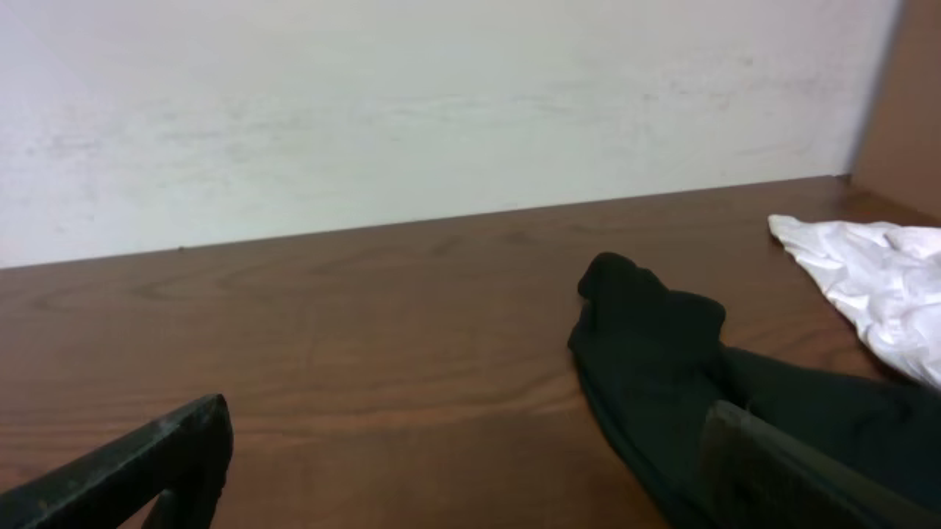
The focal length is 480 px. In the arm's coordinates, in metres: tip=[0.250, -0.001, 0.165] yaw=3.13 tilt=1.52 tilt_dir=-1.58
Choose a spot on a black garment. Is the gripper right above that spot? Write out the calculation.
Black garment: pixel (657, 366)
Spot straight below the gripper: below the picture
Offset right in the picture ≈ 0.105 m
Offset up in the picture ≈ 0.175 m
Picture right, in the arm's axes = (cos(yaw), sin(yaw)) = (cos(3.13), sin(3.13)) = (-1.000, 0.012)
Picture up, in the arm's axes = (-sin(yaw), cos(yaw)) = (-0.012, -1.000)
Move = offset right × picture right + offset up × picture up = 0.105 × (-1.000, 0.012) + 0.175 × (-0.012, -1.000) = (-0.107, -0.174) m
Goal = tip + move = (0.250, -0.001) + (-0.107, -0.174) = (0.143, -0.175) m
Length of the move = √((-0.107)² + (-0.174)²) = 0.204 m
Lined up (within 0.02 m)? 0.204 ≥ 0.02, so no
